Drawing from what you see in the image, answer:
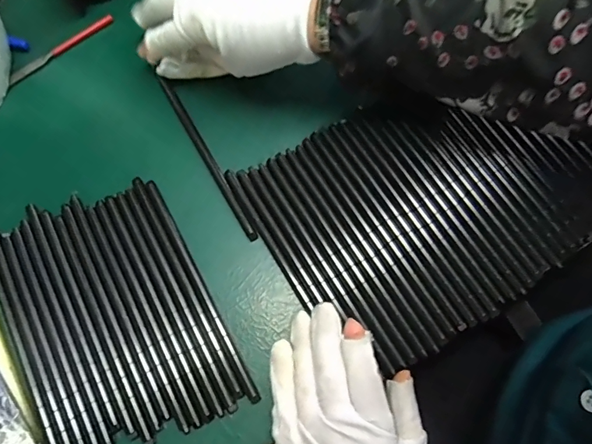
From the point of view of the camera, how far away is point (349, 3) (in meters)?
0.240

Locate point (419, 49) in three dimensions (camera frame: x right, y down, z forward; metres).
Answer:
(0.071, -0.099, 0.243)

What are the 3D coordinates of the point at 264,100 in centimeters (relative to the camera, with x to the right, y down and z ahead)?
(-2.6, -10.0, 35.0)

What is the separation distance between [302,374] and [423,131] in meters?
0.197

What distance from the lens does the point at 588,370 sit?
23.3 cm

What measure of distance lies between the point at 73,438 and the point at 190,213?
0.260 meters

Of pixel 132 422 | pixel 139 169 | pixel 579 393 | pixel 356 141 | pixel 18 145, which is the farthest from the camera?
pixel 139 169

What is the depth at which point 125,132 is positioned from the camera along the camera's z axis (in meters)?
0.448

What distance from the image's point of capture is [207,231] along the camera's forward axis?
19.09 inches

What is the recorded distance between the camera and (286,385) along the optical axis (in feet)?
0.882

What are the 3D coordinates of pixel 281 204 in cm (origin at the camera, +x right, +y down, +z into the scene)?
(-1.1, -1.3, 31.2)

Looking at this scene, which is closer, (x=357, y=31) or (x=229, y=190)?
(x=357, y=31)

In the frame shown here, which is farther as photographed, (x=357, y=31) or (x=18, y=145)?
(x=18, y=145)

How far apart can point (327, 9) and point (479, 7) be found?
0.273ft

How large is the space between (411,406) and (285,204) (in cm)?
15.6

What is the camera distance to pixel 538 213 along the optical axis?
298 millimetres

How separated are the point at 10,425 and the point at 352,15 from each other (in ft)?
1.073

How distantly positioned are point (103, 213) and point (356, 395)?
220mm

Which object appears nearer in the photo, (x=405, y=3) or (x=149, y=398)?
(x=405, y=3)

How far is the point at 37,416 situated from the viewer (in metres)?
0.278

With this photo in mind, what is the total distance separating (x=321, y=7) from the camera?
0.251m

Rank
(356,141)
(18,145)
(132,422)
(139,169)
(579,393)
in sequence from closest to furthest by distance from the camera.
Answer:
(579,393) < (132,422) < (356,141) < (18,145) < (139,169)

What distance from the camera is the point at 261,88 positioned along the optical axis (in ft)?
1.136
